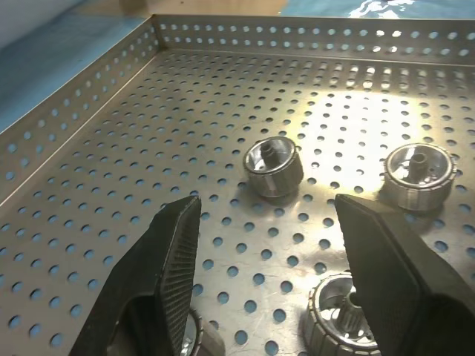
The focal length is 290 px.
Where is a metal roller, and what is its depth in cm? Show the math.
Position in the image: (419, 170)
Edge pixels: (420, 144), (420, 210)
Size in pixels = 210 − 144 = 66 px
Physical size ≈ 4.0 cm
Depth = focal length × physical size ÷ size in pixels = 290 × 4.0 ÷ 66 = 17.6 cm
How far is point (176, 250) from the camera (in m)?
0.07
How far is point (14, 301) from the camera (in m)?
0.17
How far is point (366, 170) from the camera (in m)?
0.20
